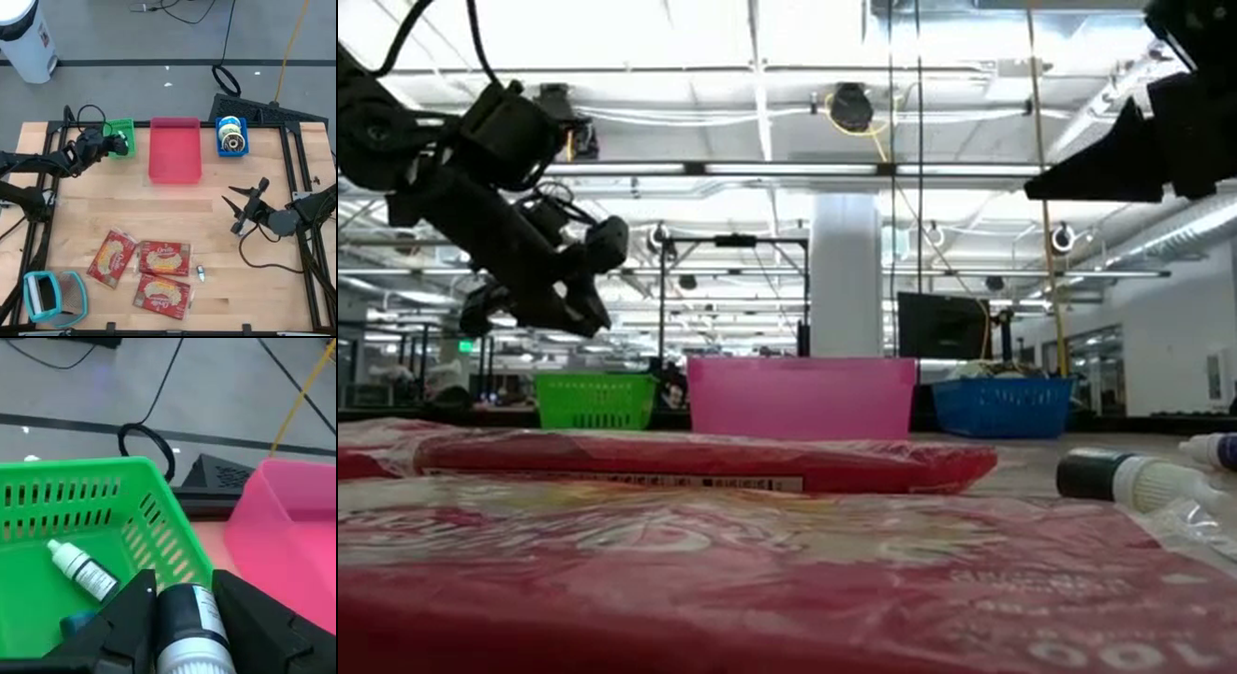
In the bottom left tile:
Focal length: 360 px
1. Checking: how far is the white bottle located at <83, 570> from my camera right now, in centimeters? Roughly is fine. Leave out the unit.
20
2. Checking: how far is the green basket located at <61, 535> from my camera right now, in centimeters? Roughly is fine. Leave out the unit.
23
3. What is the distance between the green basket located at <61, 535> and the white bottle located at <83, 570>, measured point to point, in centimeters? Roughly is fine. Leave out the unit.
4
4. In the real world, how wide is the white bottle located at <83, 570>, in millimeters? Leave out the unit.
17
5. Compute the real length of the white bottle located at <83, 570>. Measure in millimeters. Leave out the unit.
47
